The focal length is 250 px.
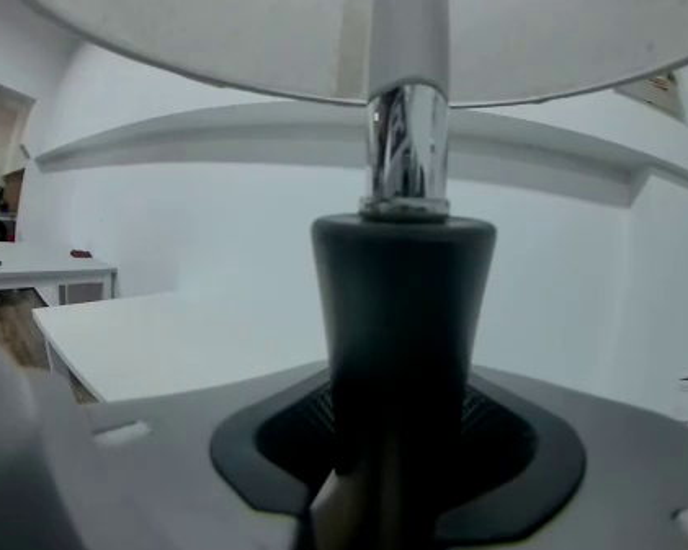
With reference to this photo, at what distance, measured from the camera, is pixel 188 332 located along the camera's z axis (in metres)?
0.748

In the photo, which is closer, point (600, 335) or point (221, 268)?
point (600, 335)

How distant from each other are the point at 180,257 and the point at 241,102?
0.680m

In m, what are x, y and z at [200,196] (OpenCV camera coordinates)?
(-0.610, -0.305, 0.963)

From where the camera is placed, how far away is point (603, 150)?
16.54 inches

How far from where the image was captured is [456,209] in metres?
0.657

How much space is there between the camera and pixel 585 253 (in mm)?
550

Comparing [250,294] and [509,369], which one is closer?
[509,369]

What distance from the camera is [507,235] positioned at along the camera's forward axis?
0.623m

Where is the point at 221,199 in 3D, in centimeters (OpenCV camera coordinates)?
(-49.0, -28.0, 92.6)

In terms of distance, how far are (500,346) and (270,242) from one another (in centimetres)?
83.9

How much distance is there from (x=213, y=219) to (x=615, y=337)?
156.5cm

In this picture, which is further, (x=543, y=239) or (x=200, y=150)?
(x=200, y=150)

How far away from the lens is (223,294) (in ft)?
3.134

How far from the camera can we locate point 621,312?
519 millimetres

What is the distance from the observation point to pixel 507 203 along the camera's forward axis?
0.610m

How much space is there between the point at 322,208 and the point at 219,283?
511 millimetres
